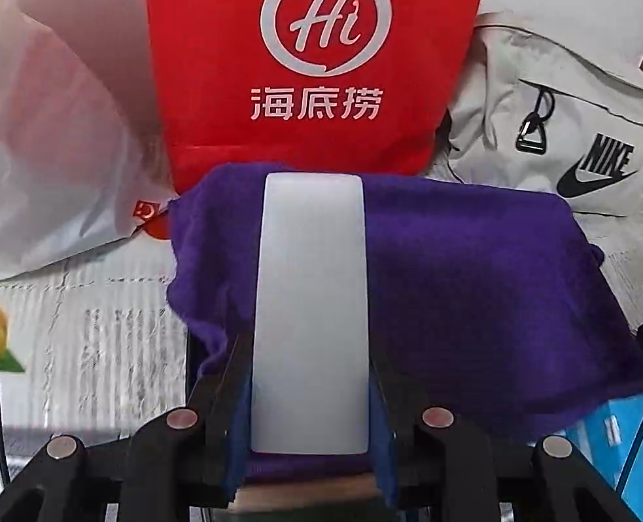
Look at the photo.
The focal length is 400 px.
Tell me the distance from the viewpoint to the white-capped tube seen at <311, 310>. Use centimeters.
The camera's distance to the white-capped tube seen at <311, 310> comes out to 10.8cm.
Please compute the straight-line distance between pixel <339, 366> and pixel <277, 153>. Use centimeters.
The real-world distance between pixel <339, 366> and pixel <277, 153> is approximately 23.3cm.
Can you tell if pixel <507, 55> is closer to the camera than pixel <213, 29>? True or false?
False
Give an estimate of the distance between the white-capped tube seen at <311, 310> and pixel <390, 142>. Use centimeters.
The direct distance between the white-capped tube seen at <311, 310> and pixel <390, 142> works out to 24.4cm.
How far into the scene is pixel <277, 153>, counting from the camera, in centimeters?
The camera's distance to pixel <277, 153> comes out to 30.6cm.
